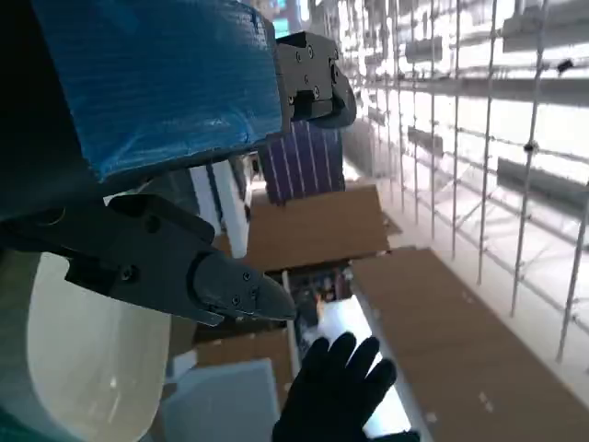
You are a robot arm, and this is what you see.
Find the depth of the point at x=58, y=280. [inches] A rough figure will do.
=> Its depth is about 13 in.
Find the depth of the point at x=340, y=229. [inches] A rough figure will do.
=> Its depth is about 187 in.
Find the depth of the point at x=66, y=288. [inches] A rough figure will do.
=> Its depth is about 14 in.
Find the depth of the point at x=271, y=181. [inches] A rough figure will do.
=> Its depth is about 59 in.
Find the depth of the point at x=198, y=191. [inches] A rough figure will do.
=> Its depth is about 54 in.
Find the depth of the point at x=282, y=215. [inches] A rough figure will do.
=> Its depth is about 191 in.
